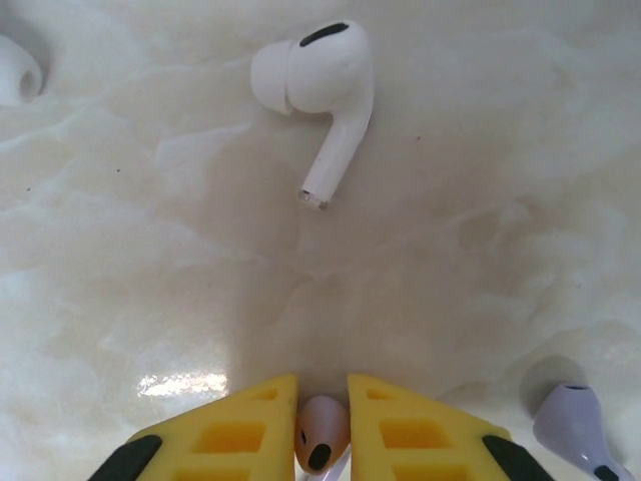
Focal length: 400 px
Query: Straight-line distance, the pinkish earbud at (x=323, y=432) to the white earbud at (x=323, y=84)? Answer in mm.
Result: about 71 mm
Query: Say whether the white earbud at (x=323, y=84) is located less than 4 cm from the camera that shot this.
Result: no
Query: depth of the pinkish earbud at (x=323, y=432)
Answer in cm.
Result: about 8.5 cm
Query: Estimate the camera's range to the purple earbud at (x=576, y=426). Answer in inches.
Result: about 3.4 in
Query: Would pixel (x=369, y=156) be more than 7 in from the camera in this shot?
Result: no
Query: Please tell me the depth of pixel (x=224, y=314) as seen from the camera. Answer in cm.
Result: about 9.0 cm
